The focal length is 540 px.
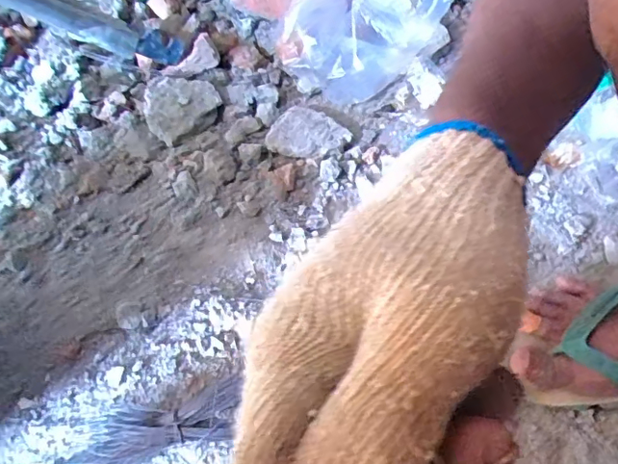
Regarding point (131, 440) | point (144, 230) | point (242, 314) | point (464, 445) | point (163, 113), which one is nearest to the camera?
point (464, 445)

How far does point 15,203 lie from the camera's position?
1.982 feet

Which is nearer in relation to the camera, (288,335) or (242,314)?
(288,335)

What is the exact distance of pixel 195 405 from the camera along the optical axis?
436 mm

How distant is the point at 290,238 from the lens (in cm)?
59.3

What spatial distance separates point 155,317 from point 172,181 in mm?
177

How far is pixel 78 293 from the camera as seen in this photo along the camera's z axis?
547 mm

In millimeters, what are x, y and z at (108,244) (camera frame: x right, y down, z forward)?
(-216, 14, 580)

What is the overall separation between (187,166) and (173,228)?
88 mm

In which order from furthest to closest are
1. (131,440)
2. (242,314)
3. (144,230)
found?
(144,230), (242,314), (131,440)

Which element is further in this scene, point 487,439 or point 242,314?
point 242,314

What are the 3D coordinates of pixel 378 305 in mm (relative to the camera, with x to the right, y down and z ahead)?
(19, 20, 146)

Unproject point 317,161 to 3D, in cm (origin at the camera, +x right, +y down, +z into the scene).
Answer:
(1.0, -8.5, 65.1)

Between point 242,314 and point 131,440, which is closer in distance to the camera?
point 131,440

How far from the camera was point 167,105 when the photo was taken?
2.212ft

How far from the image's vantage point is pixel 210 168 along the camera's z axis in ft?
2.077

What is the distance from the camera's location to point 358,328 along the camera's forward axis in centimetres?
15.1

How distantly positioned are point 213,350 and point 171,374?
4.2cm

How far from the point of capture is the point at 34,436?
46.0cm

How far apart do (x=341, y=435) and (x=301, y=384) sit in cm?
2.0

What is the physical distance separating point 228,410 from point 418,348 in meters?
0.333

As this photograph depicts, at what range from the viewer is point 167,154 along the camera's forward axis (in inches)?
25.74

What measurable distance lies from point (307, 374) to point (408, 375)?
0.028 m
